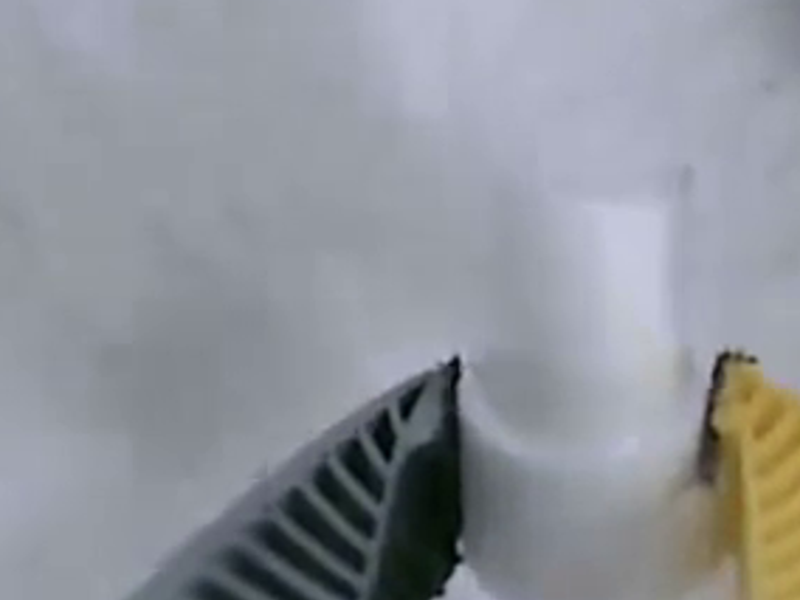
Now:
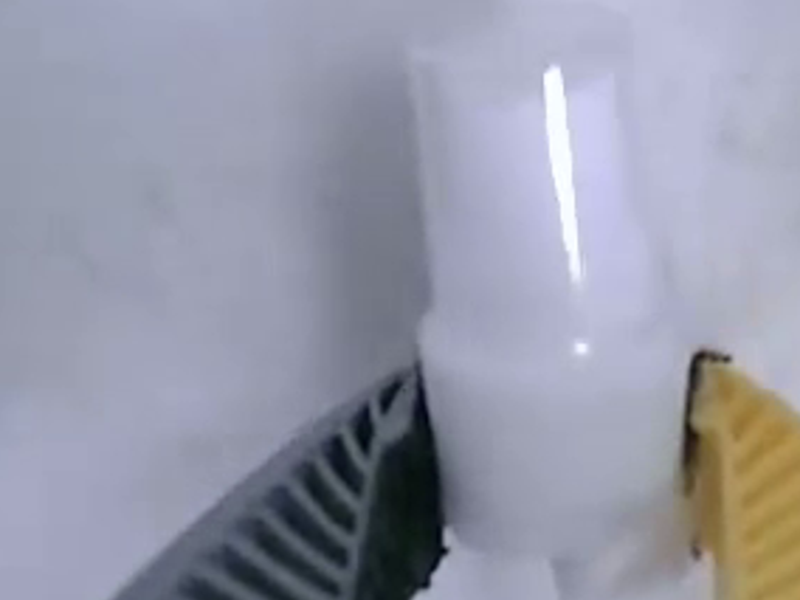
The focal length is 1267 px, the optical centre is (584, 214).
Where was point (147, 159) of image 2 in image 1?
[238, 198]
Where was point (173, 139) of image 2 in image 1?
[262, 187]
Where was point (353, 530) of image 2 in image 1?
on the gripper
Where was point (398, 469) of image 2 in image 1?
on the gripper
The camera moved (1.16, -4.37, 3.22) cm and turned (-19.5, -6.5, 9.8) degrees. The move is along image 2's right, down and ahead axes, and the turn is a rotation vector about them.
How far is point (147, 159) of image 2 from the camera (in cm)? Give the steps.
Match in image 1: (238, 198)
Lens distortion: small
Corrected for the turn = (238, 198) rotated by (19.5, 6.5, -9.8) degrees = (339, -194)
Disparity in y = -194 − 159 = -353 px
Pixels from centre = -194 − 214 = -408 px
Depth = (focal length × move down − pixels from centre × move ahead) / disparity = (1267 × (-4.37) − (-408) × 3.22) / (-353) = (-5536.79 − (-1313.76)) / (-353) = -4223.03 / (-353) = 12.0 cm
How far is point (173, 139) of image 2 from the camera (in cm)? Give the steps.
Match in image 1: (262, 187)
Lens distortion: small
Corrected for the turn = (262, 187) rotated by (19.5, 6.5, -9.8) degrees = (359, -210)
Disparity in y = -210 − 139 = -349 px
Pixels from centre = -210 − 214 = -424 px
Depth = (focal length × move down − pixels from centre × move ahead) / disparity = (1267 × (-4.37) − (-424) × 3.22) / (-349) = (-5536.79 − (-1365.28)) / (-349) = -4171.51 / (-349) = 12.0 cm
